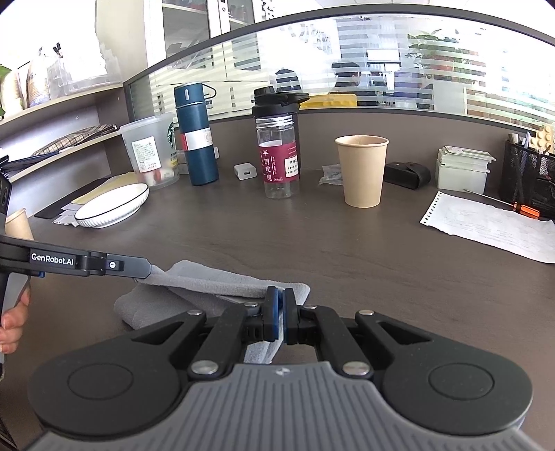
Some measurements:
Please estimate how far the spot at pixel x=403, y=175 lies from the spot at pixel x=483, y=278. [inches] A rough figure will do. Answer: 10 in
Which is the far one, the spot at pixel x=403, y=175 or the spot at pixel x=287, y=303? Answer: the spot at pixel x=403, y=175
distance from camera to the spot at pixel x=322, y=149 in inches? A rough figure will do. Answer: 21 in
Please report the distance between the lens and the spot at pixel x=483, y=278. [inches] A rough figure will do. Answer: 8 in
